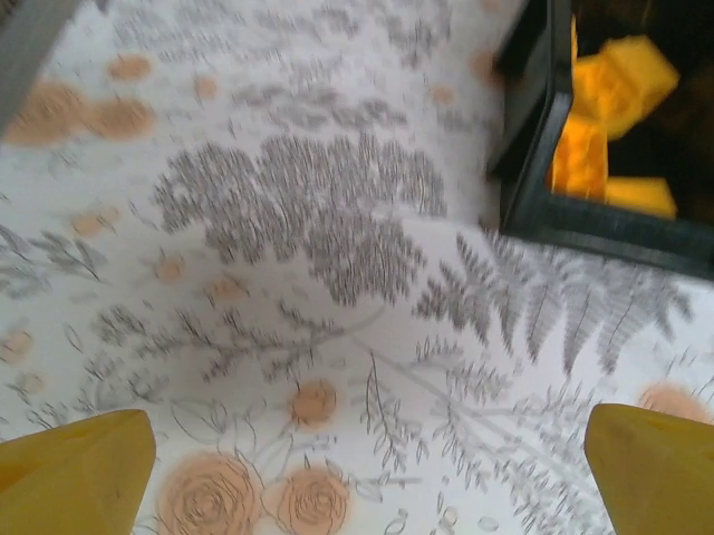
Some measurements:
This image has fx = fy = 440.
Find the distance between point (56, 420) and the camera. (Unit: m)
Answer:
Estimated at 0.175 meters.
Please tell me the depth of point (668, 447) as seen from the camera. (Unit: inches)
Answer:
2.8 inches.
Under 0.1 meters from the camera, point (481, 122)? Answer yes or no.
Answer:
no
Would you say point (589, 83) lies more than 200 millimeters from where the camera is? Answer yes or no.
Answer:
yes
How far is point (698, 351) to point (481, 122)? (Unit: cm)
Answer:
It's about 17.8 centimeters.
